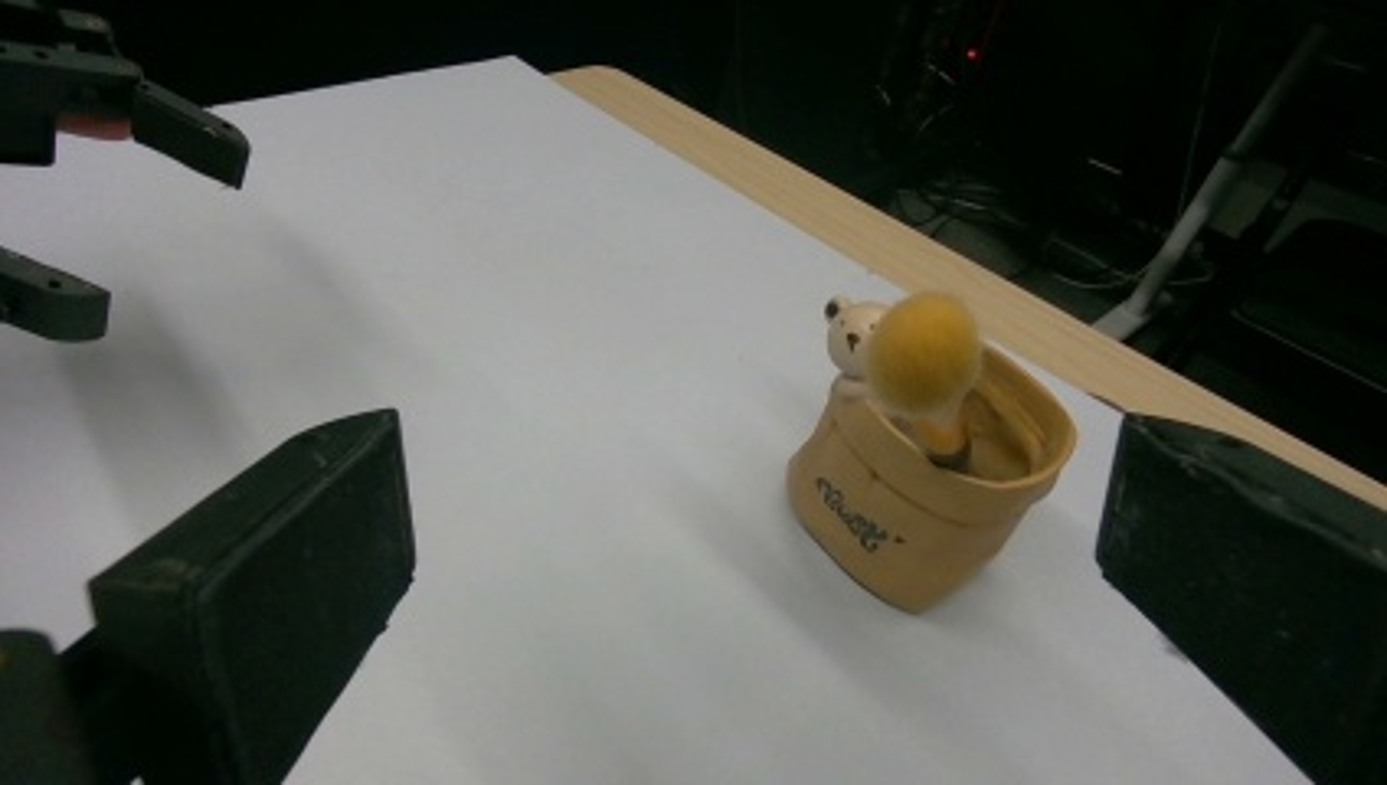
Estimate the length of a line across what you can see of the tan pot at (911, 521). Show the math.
Actual span ~ 7.0 cm
Edges: (847, 394), (1010, 535)
Span in pixels = sqrt((1010 - 847)**2 + (535 - 394)**2) = 216 px
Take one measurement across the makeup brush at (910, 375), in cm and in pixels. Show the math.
Actual span ~ 2.1 cm
Edges: (864, 370), (974, 384)
Span in pixels = sqrt((974 - 864)**2 + (384 - 370)**2) = 111 px
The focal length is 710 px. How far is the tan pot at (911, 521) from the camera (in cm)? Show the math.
Depth = focal length * actual span / span in pixels = 710 * 7.0 / 216 = 23.0 cm
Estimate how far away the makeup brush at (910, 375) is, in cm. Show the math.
Depth = focal length * actual span / span in pixels = 710 * 2.1 / 111 = 13.4 cm
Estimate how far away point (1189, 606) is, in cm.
7.4
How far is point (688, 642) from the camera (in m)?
0.24
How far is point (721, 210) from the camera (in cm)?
46.4
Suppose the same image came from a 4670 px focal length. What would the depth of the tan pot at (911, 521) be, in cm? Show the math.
Depth = focal length * actual span / span in pixels = 4670 * 7.0 / 216 = 151.3 cm
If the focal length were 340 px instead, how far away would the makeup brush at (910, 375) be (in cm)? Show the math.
Depth = focal length * actual span / span in pixels = 340 * 2.1 / 111 = 6.4 cm
